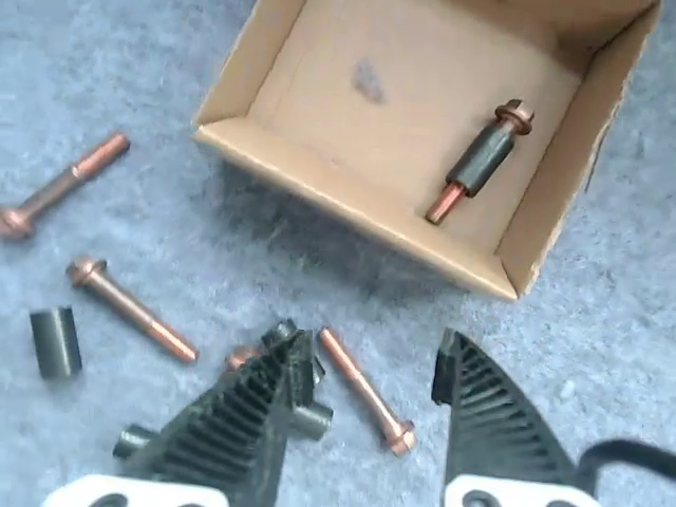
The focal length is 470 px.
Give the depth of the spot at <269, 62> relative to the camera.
About 0.239 m.
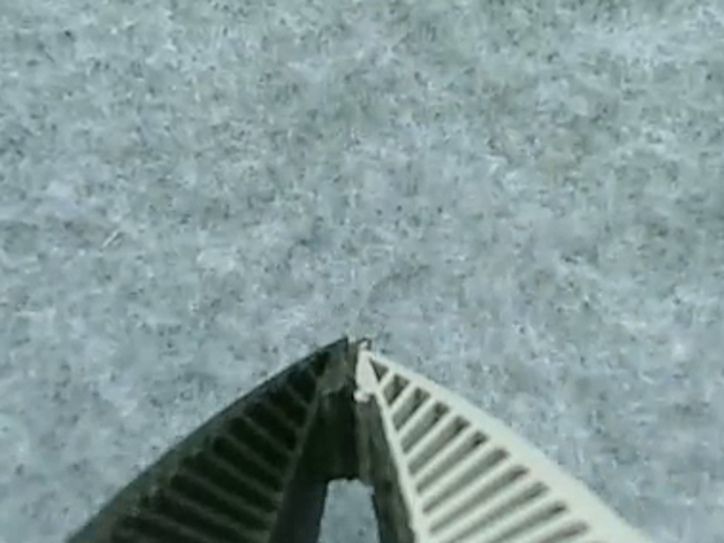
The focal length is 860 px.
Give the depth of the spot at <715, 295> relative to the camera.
About 0.135 m.
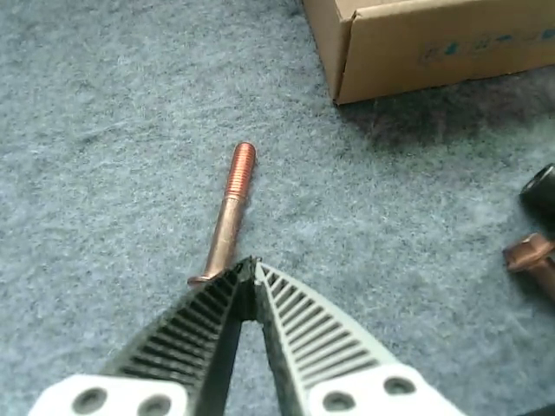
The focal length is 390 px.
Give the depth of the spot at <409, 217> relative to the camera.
About 0.169 m.
